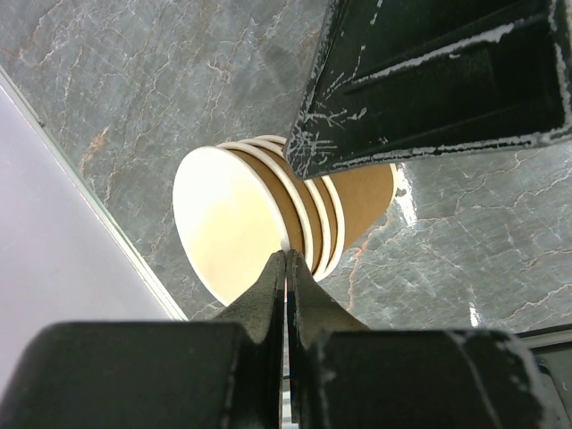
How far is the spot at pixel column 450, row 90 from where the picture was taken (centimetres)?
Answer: 8.3
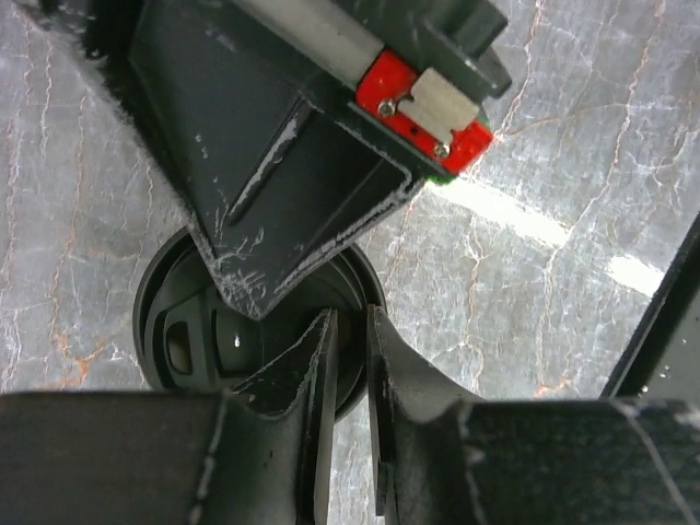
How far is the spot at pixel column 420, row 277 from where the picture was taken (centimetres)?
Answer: 24.9
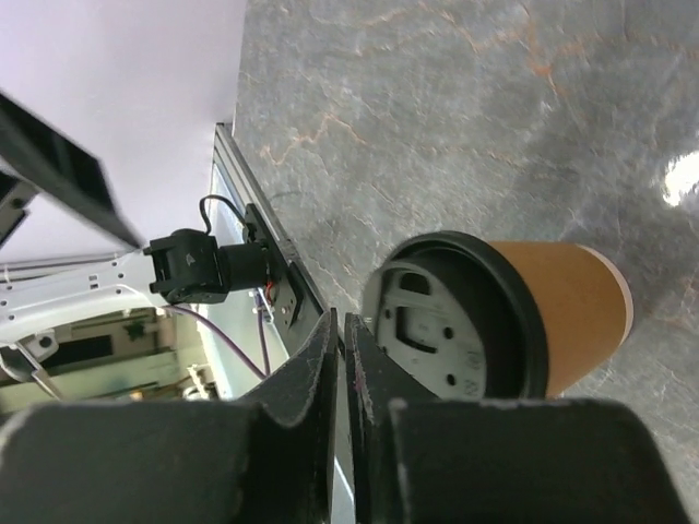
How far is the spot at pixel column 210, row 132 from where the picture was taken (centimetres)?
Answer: 75.9
